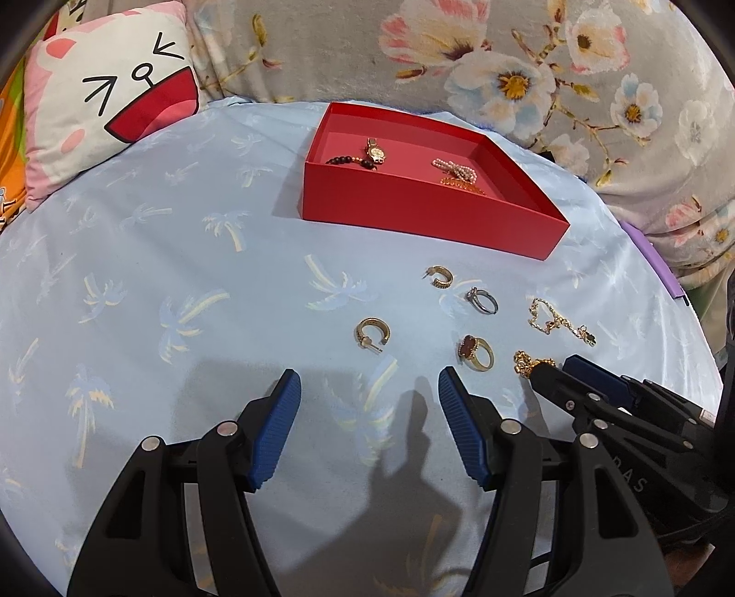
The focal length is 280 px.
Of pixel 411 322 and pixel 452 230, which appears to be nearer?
pixel 411 322

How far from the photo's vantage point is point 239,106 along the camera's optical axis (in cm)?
36.2

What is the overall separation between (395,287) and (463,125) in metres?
0.402

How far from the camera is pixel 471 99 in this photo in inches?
16.53

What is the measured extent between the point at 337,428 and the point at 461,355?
0.267 ft

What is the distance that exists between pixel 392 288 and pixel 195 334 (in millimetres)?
121

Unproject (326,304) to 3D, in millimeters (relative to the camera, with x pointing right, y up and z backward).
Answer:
(-24, -4, -160)

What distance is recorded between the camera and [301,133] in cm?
33.1

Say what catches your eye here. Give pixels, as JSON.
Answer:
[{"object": "red-stone gold ring", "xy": [475, 351]}]

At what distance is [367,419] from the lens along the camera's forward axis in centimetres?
12.1

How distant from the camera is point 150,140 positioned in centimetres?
28.1

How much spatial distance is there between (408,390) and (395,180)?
0.138 meters

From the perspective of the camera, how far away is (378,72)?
15.56 inches

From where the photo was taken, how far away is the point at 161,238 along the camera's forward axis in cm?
16.8

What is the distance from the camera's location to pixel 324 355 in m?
0.139

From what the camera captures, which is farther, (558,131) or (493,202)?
(558,131)

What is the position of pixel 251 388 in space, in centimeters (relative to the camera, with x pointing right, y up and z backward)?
(-5.4, -4.2, -11.8)

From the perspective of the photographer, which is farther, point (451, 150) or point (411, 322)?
point (451, 150)
